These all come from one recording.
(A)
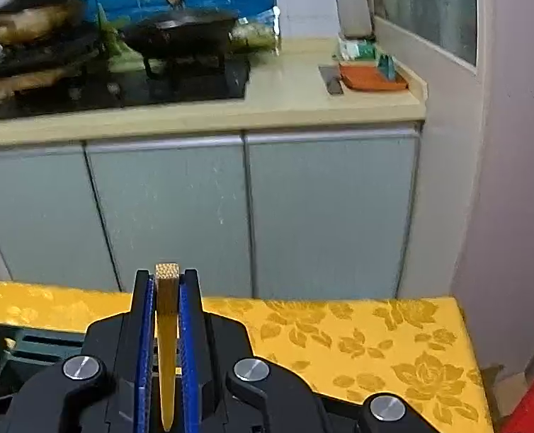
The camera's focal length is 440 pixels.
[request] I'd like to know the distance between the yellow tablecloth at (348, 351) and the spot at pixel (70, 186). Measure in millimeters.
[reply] 777
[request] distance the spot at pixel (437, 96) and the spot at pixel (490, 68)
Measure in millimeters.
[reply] 224
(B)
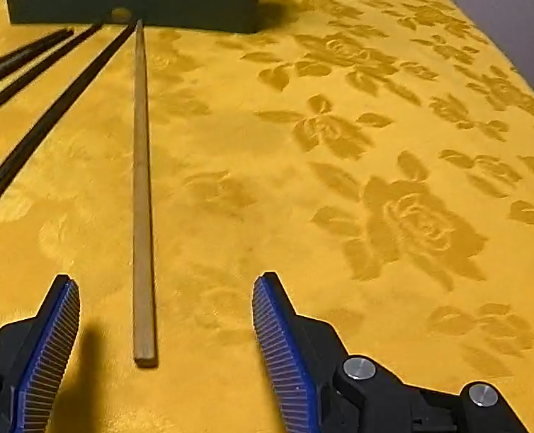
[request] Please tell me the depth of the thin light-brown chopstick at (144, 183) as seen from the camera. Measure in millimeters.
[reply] 180
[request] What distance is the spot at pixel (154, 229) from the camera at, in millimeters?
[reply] 164
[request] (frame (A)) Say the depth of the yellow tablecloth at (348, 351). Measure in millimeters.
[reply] 471
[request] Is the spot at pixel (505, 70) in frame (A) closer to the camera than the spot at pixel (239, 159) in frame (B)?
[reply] no
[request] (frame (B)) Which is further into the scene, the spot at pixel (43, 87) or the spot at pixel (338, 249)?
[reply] spot at pixel (43, 87)
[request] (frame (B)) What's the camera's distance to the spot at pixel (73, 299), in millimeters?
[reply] 110
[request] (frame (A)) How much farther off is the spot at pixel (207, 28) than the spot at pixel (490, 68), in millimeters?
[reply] 415
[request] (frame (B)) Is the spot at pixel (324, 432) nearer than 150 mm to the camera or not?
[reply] yes
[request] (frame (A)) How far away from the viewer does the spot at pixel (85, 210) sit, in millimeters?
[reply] 1000
